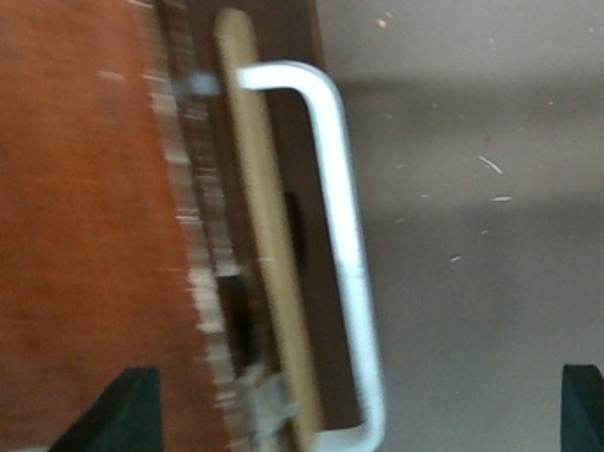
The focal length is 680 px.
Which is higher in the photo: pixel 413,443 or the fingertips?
the fingertips
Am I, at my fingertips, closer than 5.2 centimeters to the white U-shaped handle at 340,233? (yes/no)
no
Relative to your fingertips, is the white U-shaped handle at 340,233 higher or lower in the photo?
higher
